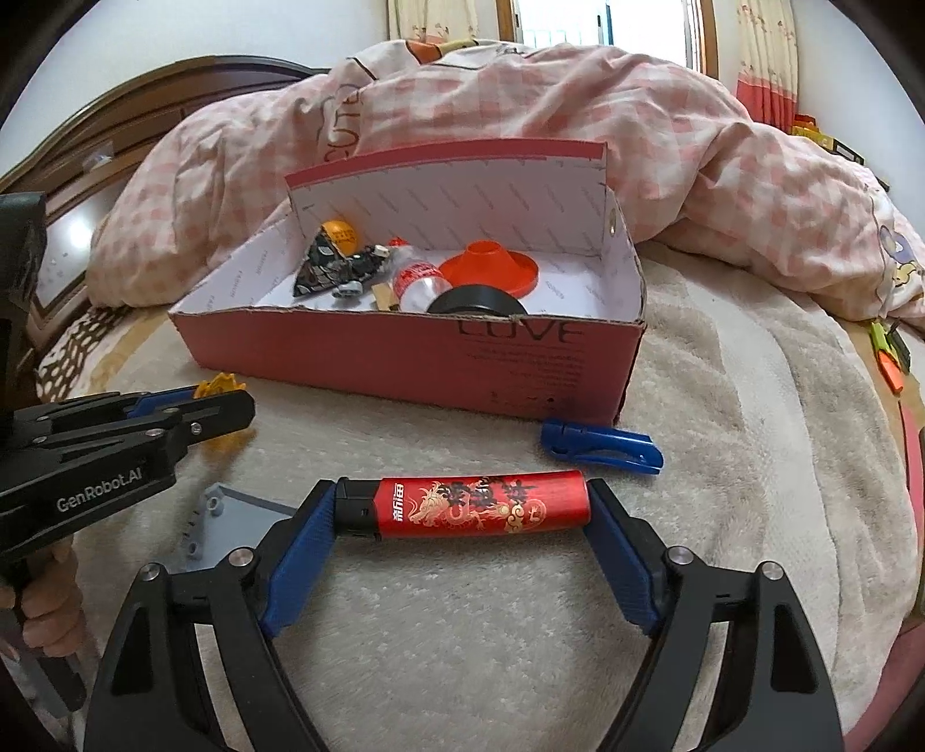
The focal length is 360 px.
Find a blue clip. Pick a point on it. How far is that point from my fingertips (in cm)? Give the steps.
Where the fingertips would meet: pixel (465, 486), depth ≈ 12.9 cm
Blue clip: pixel (602, 446), depth ≈ 12.5 cm
Ahead = object depth - fingertip depth = 12.5 - 12.9 = -0.4 cm
Right of the fingertips ≈ 5.1 cm
Down from the fingertips ≈ -1.5 cm
Distance = sqrt(ahead^2 + right^2 + down^2) = sqrt((-0.4)^2 + 5.1^2 + (-1.5)^2) = 5.3 cm
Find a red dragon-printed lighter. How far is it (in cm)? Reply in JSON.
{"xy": [474, 507], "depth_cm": 10.3}
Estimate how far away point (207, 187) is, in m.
0.271
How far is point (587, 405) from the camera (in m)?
0.133
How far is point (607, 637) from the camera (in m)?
0.084
